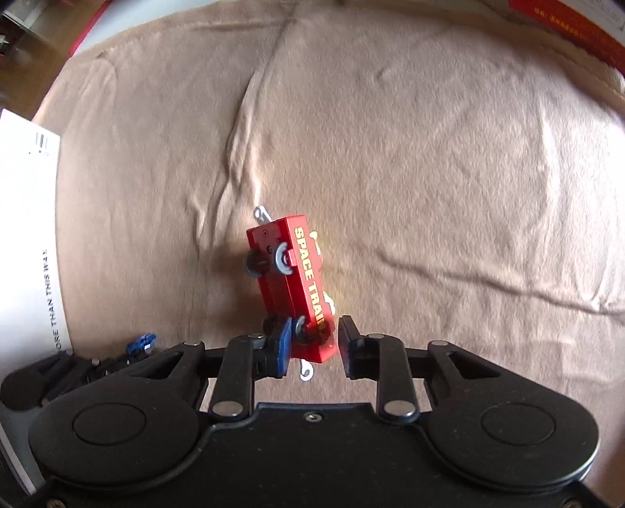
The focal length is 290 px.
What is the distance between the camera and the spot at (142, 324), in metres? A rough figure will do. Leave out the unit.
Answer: 0.22
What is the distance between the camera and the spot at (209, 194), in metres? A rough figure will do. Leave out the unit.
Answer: 0.22
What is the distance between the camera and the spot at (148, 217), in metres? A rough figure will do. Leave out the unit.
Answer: 0.23
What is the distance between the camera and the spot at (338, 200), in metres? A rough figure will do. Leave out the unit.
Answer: 0.20
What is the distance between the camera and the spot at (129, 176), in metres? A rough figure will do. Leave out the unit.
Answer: 0.24
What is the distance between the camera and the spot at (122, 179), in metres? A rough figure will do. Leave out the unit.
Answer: 0.24
